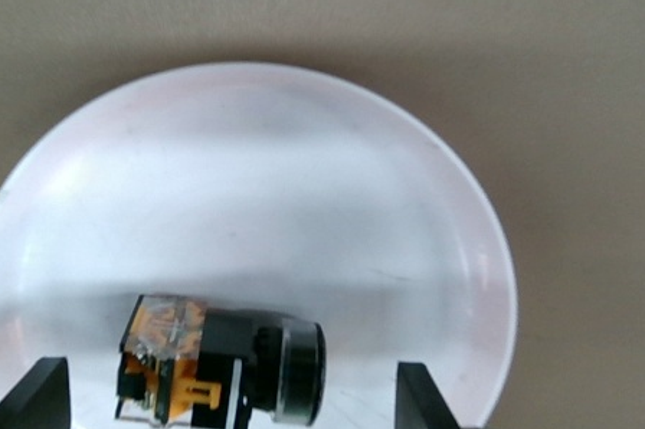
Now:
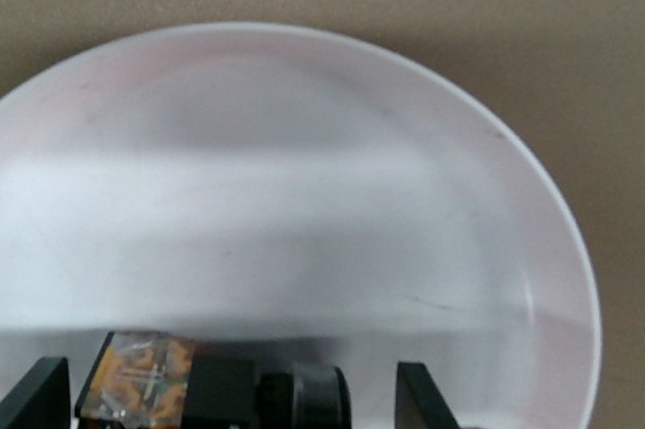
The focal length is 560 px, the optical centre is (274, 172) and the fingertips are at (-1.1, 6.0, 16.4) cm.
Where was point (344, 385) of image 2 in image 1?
[322, 335]
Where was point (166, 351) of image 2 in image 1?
[184, 309]
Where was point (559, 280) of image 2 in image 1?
[485, 258]
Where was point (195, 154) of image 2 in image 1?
[208, 158]
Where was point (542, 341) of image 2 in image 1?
[474, 306]
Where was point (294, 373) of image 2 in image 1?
[283, 326]
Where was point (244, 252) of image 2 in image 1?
[245, 233]
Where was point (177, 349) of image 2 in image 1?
[193, 307]
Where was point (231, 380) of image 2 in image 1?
[235, 330]
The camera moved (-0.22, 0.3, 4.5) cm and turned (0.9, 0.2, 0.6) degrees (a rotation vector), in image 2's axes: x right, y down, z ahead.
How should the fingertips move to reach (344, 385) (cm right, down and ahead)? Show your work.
In image 1: (322, 335)
Lens distortion: small
Corrected for the turn = (322, 335) rotated by (-0.9, -0.2, -0.6) degrees = (322, 344)
Shift in y = 344 - 385 = -41 px
Pixels from centre = 344 - 172 = 172 px
Depth = (focal length * move down - pixels from centre * move ahead) / shift = (560 * 0.3 - 172 * 4.5) / (-41) = (168 - 774) / (-41) = -606 / (-41) = 14.8 cm
Right of the camera = (x - centre x) * depth / focal length = (344 - 274) * 14.8 / 560 = 1.9 cm
Down from the camera = (y - centre y) * depth / focal length = (385 - 172) * 14.8 / 560 = 5.6 cm
Offset = (right, down, depth) - fingertips = (1.9, 5.6, 14.8) - (-1.1, 6.0, 16.4) = (3.0, -0.4, -1.6) cm
Between the fingers? maybe
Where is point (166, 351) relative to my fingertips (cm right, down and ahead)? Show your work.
In image 1: (184, 309)
Lens distortion: small
Corrected for the turn = (184, 309) rotated by (-0.9, -0.2, -0.6) degrees = (183, 319)
Shift in y = 319 - 351 = -32 px
Pixels from centre = 319 - 172 = 147 px
Depth = (focal length * move down - pixels from centre * move ahead) / shift = (560 * 0.3 - 147 * 4.5) / (-32) = (168 - 661.5) / (-32) = -493.5 / (-32) = 15.4 cm
Right of the camera = (x - centre x) * depth / focal length = (166 - 274) * 15.4 / 560 = -3.0 cm
Down from the camera = (y - centre y) * depth / focal length = (351 - 172) * 15.4 / 560 = 4.9 cm
Offset = (right, down, depth) - fingertips = (-3.0, 4.9, 15.4) - (-1.1, 6.0, 16.4) = (-1.9, -1.1, -1.0) cm
Between the fingers? maybe
